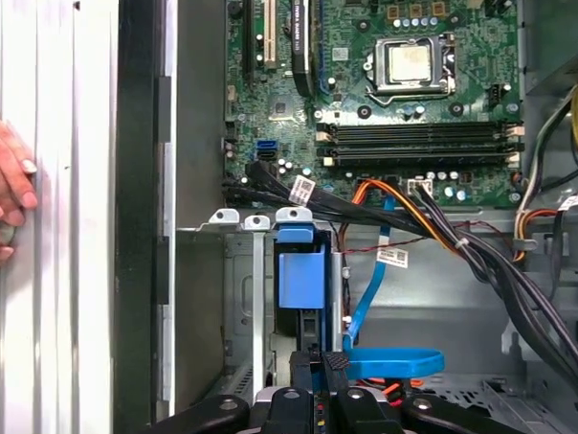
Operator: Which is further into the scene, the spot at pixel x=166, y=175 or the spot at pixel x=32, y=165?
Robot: spot at pixel x=32, y=165
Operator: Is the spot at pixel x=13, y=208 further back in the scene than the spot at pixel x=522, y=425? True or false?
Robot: True
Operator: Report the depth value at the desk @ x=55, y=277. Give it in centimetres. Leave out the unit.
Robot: 37.3
